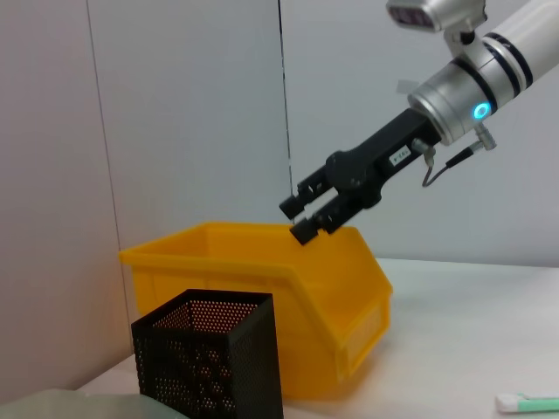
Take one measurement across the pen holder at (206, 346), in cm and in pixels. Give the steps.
Physical size ≈ 9.8 cm
Edges: (135, 354), (277, 354)
Size in pixels = 277 − 135 = 142 px
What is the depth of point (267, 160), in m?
0.831
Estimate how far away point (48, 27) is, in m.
0.477
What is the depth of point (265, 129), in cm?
82.1
